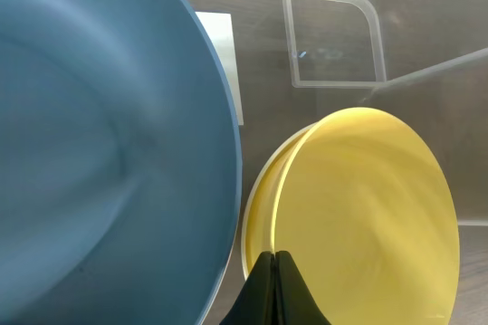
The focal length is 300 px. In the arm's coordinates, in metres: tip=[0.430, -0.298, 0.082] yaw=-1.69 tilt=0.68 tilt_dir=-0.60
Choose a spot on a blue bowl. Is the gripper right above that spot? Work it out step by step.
Blue bowl: at (115, 149)
Going straight down, the gripper lands at: (225, 236)
Gap right in the picture: about -0.058 m
Gap up in the picture: about 0.044 m
Picture right, in the arm's axes = (cos(yaw), sin(yaw)) = (cos(-1.69), sin(-1.69)) = (-0.119, -0.993)
Picture up, in the arm's axes = (-sin(yaw), cos(yaw)) = (0.993, -0.119)
Move = gap right * picture right + gap up * picture up = -0.058 * (-0.119, -0.993) + 0.044 * (0.993, -0.119) = (0.051, 0.052) m
New position = tip + move = (0.430, -0.298) + (0.051, 0.052) = (0.481, -0.246) m
Distance to move = sqrt(0.051^2 + 0.052^2) = 0.073 m
Lined up (within 0.02 m)? 0.073 >= 0.02, so no
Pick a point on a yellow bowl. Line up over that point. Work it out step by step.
Yellow bowl: at (350, 206)
Going straight down, the gripper lands at: (225, 236)
Gap right in the picture: about 0.059 m
Gap up in the picture: about 0.018 m
Picture right, in the arm's axes = (cos(yaw), sin(yaw)) = (cos(-1.69), sin(-1.69)) = (-0.119, -0.993)
Picture up, in the arm's axes = (-sin(yaw), cos(yaw)) = (0.993, -0.119)
Move = gap right * picture right + gap up * picture up = 0.059 * (-0.119, -0.993) + 0.018 * (0.993, -0.119) = (0.011, -0.061) m
New position = tip + move = (0.430, -0.298) + (0.011, -0.061) = (0.441, -0.359) m
Distance to move = sqrt(0.011^2 + (-0.061)^2) = 0.062 m
Already lined up (within 0.02 m)? 0.062 >= 0.02, so no
